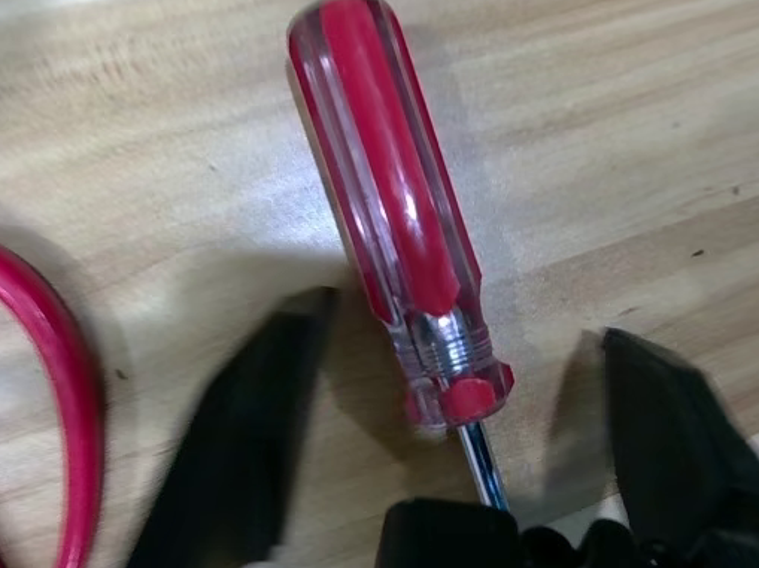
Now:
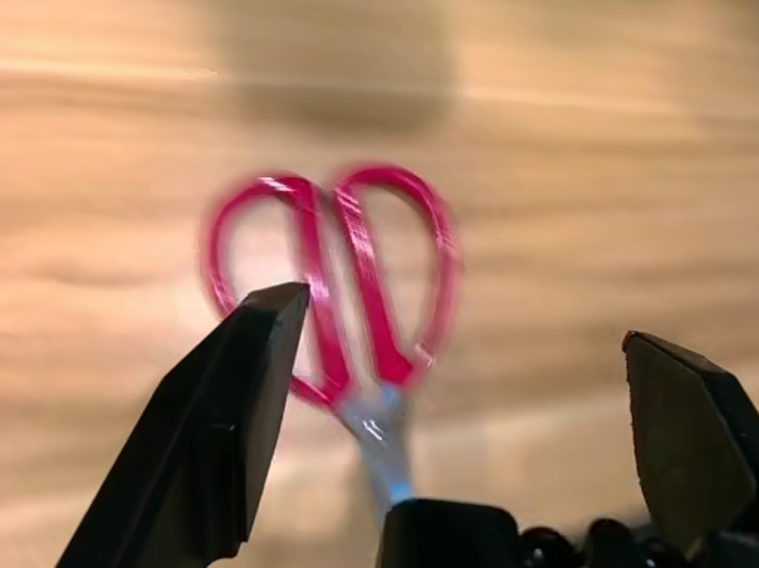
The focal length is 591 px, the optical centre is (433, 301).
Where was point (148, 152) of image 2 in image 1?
out of view
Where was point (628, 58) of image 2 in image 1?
out of view
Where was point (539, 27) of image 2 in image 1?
out of view
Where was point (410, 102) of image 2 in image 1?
out of view
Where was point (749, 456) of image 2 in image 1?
on the gripper
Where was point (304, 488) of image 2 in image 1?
out of view
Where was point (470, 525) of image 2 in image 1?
on the gripper
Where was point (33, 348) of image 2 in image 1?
out of view
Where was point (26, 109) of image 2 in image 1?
out of view
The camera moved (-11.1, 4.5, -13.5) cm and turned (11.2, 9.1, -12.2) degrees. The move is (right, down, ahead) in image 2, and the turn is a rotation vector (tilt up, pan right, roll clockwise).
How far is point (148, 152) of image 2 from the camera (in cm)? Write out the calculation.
Same point in image 1: out of view, so can't triangulate
Estimated depth ≈ 20.2 cm
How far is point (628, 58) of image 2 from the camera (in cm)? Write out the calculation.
Same point in image 1: out of view, so can't triangulate
Estimated depth ≈ 27.4 cm
